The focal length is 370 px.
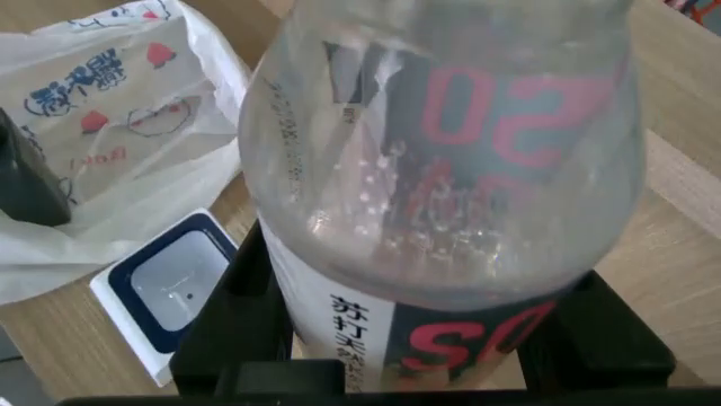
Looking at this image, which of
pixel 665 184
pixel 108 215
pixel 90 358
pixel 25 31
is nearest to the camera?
pixel 665 184

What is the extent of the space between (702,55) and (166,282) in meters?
0.440

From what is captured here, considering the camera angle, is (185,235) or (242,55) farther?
(242,55)

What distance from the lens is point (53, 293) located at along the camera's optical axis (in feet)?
1.049

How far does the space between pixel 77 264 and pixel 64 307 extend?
0.038 m

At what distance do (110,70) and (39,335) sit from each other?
276 millimetres

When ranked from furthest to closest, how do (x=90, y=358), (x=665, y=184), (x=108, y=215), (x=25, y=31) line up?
1. (x=25, y=31)
2. (x=108, y=215)
3. (x=90, y=358)
4. (x=665, y=184)

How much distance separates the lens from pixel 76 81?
1.271 ft

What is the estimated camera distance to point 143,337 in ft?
0.893

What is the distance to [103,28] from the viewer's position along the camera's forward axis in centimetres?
37.9

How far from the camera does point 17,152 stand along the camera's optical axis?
281mm

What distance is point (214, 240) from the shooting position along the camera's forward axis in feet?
1.037

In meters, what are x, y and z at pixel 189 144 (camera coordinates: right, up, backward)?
(-0.205, 0.067, -0.444)

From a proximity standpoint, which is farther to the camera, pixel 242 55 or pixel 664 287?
pixel 242 55

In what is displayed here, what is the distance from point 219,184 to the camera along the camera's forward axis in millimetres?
386

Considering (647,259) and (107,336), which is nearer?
(107,336)

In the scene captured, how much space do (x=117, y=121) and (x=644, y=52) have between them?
518mm

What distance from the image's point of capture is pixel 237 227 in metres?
0.397

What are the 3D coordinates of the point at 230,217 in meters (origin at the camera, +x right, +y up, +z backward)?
(-0.140, -0.018, -0.401)

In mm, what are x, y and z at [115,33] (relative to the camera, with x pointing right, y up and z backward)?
(-257, 176, -386)

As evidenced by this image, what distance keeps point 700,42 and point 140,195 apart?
509 mm

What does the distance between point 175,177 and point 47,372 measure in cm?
20.7

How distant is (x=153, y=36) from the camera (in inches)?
16.05
